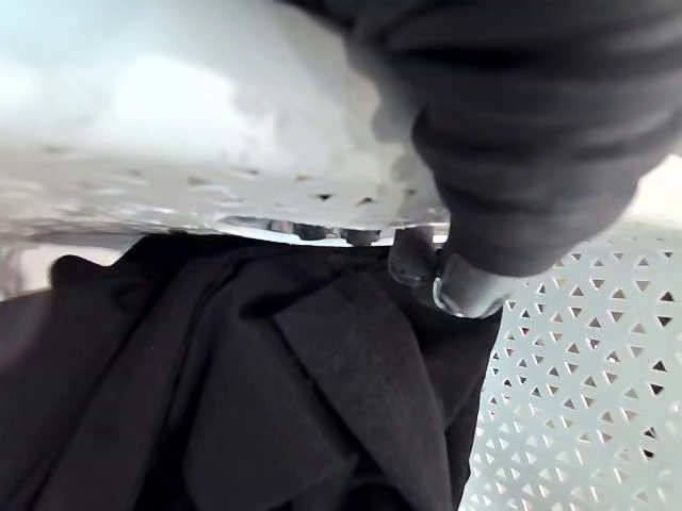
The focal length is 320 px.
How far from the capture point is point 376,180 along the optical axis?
0.08 m

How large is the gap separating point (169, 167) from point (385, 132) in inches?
1.73

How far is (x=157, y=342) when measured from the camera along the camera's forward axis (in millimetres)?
118

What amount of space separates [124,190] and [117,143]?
0.03m

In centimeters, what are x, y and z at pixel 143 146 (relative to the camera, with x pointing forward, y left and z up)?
(5.8, 3.7, 2.1)

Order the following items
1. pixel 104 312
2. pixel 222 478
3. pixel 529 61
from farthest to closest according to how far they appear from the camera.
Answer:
pixel 104 312, pixel 222 478, pixel 529 61

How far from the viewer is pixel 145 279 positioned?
147 millimetres

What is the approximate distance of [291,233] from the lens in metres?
0.13

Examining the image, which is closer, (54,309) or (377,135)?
(377,135)

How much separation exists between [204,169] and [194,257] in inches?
3.80

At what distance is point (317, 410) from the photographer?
10.1cm

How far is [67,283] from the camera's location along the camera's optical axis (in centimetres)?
13.7

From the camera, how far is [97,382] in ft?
0.37

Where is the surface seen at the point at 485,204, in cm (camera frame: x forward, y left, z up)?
(5.9, -2.5, 1.1)

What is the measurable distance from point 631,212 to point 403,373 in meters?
0.11

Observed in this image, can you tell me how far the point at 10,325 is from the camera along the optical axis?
11.7cm

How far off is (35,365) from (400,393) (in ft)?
0.41

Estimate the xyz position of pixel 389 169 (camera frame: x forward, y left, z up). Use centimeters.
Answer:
(7.5, -0.9, 2.2)

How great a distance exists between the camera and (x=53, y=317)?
0.408 feet

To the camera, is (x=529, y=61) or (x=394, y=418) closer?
(x=529, y=61)

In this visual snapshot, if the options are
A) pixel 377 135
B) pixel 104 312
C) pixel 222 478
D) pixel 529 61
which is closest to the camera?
pixel 529 61

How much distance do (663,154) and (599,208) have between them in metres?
0.01
